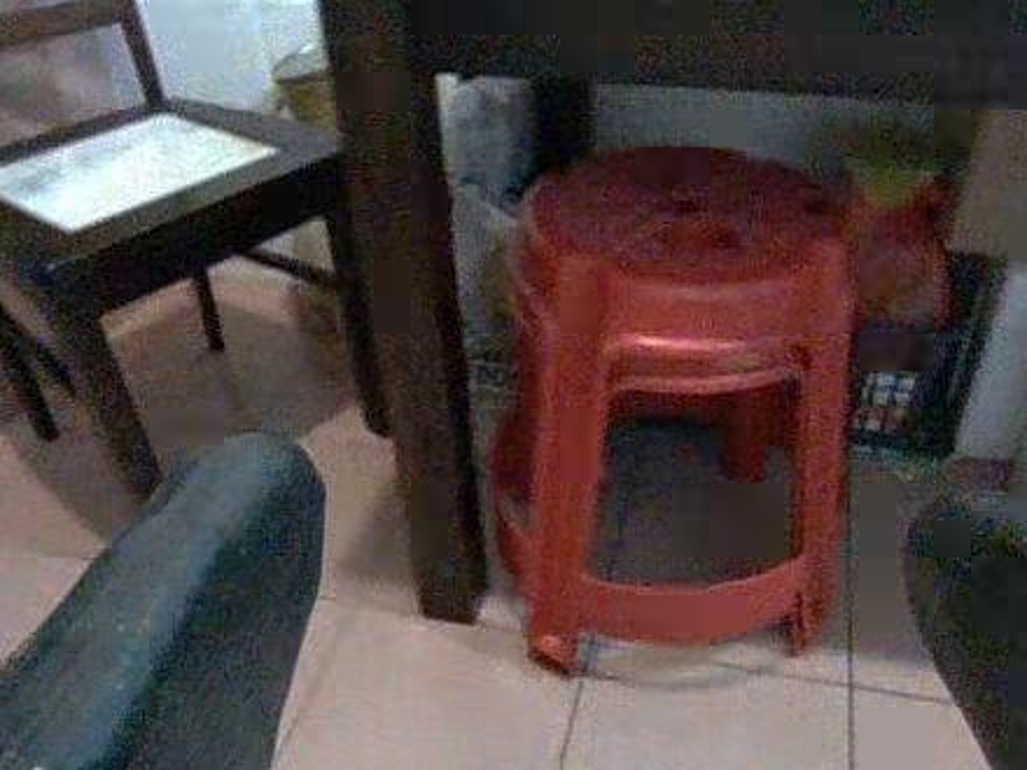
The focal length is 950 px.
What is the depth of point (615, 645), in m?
1.015
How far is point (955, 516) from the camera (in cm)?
9.8
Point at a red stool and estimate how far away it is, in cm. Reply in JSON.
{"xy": [682, 281], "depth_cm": 73.6}
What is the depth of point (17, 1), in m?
1.141
